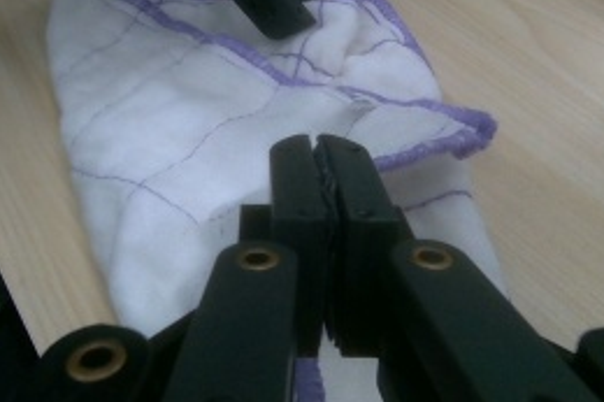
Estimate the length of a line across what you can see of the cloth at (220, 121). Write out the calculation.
Actual span: about 16.0 cm
Endpoints: (66, 143), (441, 90)
Span in pixels = sqrt((441 - 66)^2 + (143 - 90)^2) = 379 px
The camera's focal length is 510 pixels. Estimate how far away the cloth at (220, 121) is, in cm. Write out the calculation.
Distance = focal length * actual span / span in pixels = 510 * 16.0 / 379 = 21.5 cm
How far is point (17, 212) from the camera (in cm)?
20.6
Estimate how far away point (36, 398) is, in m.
0.050
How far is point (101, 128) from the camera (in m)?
0.211
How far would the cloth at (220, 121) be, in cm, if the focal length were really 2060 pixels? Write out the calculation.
Distance = focal length * actual span / span in pixels = 2060 * 16.0 / 379 = 87.0 cm
